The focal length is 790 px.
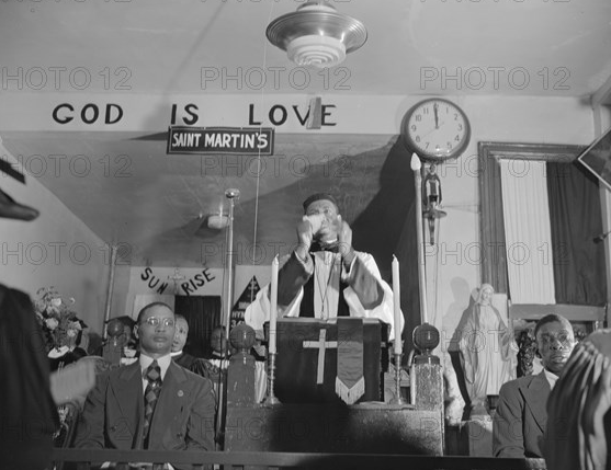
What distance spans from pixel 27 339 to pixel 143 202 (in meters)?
8.62

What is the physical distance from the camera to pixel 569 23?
6840 mm

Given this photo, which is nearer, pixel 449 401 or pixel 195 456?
pixel 195 456

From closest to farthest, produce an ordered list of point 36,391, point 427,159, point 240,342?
point 36,391 → point 240,342 → point 427,159

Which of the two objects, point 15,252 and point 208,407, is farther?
point 15,252

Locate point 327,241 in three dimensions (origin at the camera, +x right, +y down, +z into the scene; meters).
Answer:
(0.14, 0.04, 5.01)

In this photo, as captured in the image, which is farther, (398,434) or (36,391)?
(398,434)

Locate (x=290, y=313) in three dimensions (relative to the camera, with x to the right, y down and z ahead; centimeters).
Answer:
(-9, 47, 471)

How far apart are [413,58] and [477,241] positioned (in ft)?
6.16

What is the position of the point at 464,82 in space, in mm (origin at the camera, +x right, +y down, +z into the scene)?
(1583, -1518, 7884)

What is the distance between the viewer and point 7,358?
2.09 meters

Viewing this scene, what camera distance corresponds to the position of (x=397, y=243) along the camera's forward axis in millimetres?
11707

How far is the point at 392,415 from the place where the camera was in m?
3.55

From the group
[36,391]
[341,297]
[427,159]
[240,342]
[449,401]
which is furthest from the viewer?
[427,159]

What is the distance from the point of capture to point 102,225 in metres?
11.7

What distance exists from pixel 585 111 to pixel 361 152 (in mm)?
2323

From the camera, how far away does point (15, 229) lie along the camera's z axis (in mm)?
9027

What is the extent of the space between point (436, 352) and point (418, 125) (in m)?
2.26

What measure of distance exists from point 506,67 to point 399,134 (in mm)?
1211

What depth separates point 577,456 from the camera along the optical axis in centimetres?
266

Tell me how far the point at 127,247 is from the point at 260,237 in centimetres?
226

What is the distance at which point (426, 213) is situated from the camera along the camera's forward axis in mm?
7741

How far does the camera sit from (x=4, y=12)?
6849 mm
